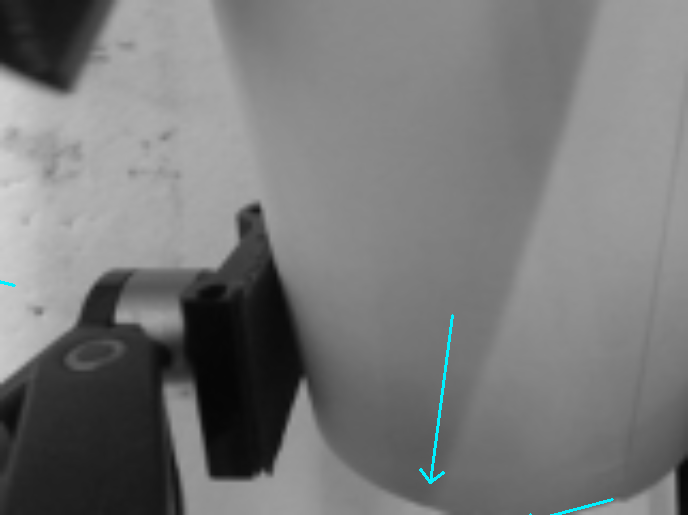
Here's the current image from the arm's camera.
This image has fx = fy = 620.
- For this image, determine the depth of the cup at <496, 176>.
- 4.6 centimeters.
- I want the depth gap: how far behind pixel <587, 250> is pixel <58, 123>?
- 13.4 centimeters.
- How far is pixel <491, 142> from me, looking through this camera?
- 4.5 centimeters.
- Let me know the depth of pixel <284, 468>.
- 18.5 centimeters.
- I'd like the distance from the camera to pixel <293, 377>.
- 7.7 centimeters.
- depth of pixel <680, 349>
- 5.6 centimeters.
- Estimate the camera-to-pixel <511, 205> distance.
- 4.7 centimeters.
